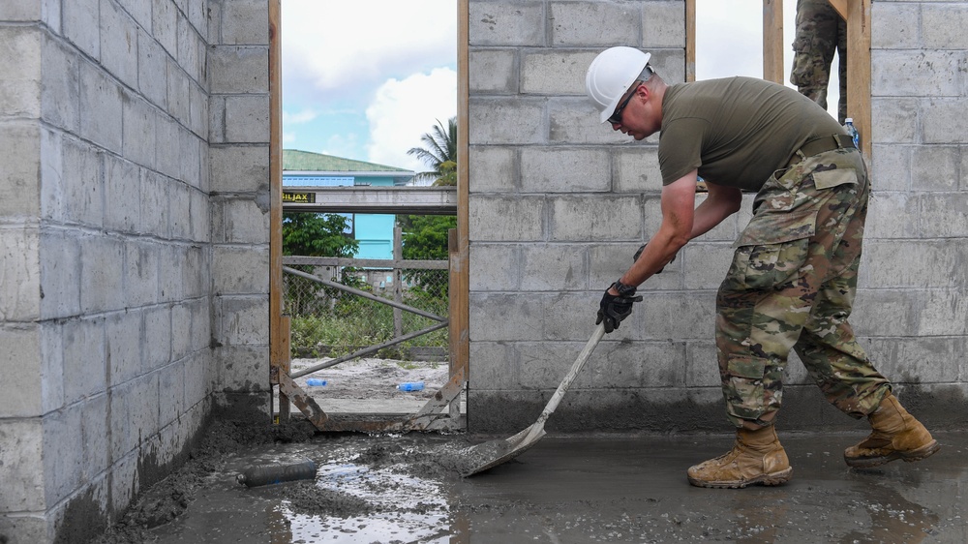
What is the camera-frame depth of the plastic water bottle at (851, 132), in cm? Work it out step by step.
Opposite edges: (846, 118), (860, 149)
True size across the view ≈ 17.3 cm
Apparent size = sqrt((860 - 846)^2 + (149 - 118)^2) = 34 px
Focal length ≈ 740 px
Distance = focal length * true size / apparent size = 740 * 17.3 / 34 = 376.5 cm
